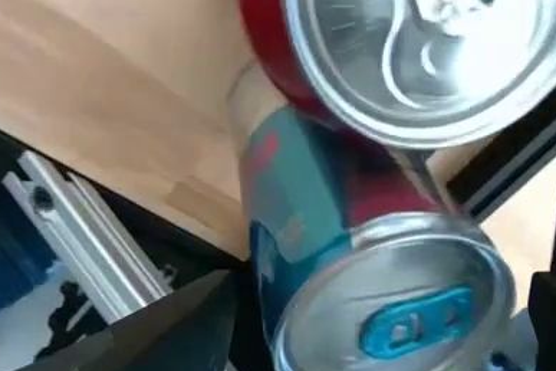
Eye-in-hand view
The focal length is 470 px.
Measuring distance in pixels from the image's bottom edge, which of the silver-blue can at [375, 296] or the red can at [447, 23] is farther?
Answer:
the red can
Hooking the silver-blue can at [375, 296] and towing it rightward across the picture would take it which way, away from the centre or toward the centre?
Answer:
away from the centre
